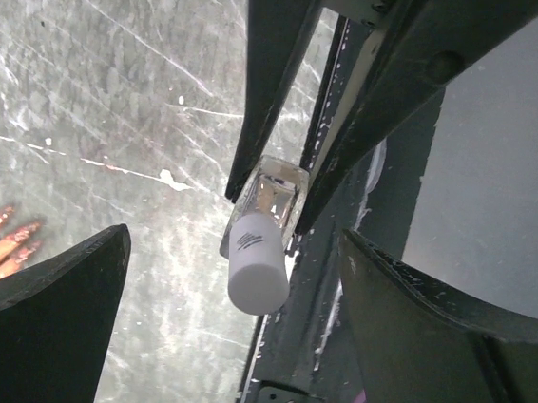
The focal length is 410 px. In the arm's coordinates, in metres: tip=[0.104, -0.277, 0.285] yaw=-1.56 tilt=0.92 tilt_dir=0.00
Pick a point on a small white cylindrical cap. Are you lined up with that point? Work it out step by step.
Small white cylindrical cap: at (259, 278)
Where the gripper would land if lowered vertically: (234, 236)
Offset right in the picture ~ 0.007 m
Offset up in the picture ~ -0.006 m
Picture right, in the arm's axes = (cos(yaw), sin(yaw)) = (cos(-1.56), sin(-1.56)) = (0.011, -1.000)
Picture up, in the arm's axes = (-sin(yaw), cos(yaw)) = (1.000, 0.011)
Move = offset right * picture right + offset up * picture up = 0.007 * (0.011, -1.000) + (-0.006) * (1.000, 0.011) = (-0.006, -0.007) m
Target = tip + move = (0.104, -0.277) + (-0.006, -0.007) = (0.098, -0.284) m
Distance to move = sqrt((-0.006)**2 + (-0.007)**2) = 0.009 m
Lined up (within 0.02 m)? 0.009 < 0.02, so yes
